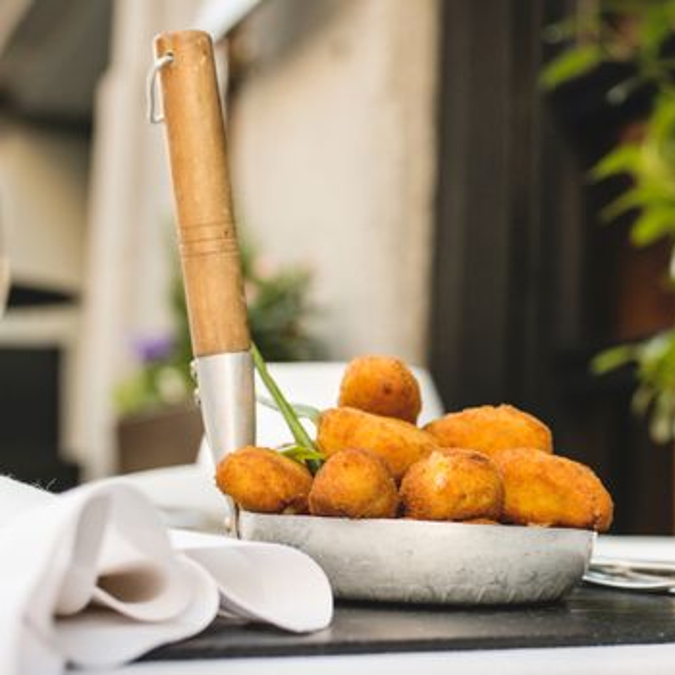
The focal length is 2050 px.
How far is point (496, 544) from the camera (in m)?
0.825
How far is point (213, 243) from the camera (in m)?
0.869
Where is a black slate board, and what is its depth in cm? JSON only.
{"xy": [510, 627], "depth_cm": 77.6}
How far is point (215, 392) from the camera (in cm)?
87.8
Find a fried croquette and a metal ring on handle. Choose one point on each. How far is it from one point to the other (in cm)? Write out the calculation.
Fried croquette: at (490, 429), depth ≈ 88.7 cm
Metal ring on handle: at (155, 89), depth ≈ 89.8 cm
Difference across the image ≈ 20.9 cm
Depth difference = 89.8 − 88.7 = 1.1 cm
Distance = √(difference across the image² + depth difference²) = √(20.9² + 1.1²) = 20.9 cm
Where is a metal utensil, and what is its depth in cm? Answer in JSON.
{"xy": [650, 575], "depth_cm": 98.6}
